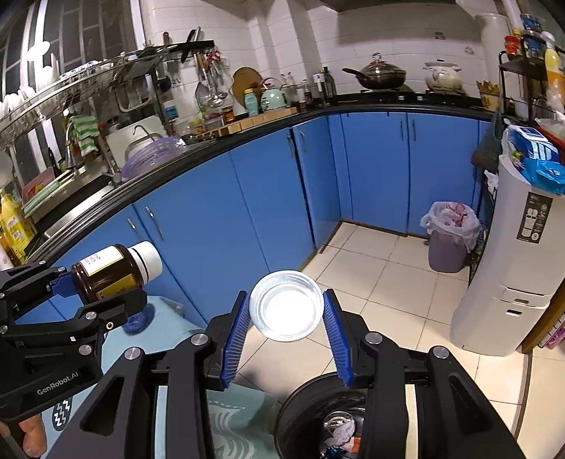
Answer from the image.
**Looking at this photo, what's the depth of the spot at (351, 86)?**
143.8 cm or so.

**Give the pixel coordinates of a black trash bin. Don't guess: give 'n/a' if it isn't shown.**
(316, 425)

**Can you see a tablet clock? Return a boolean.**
false

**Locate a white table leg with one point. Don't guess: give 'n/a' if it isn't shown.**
n/a

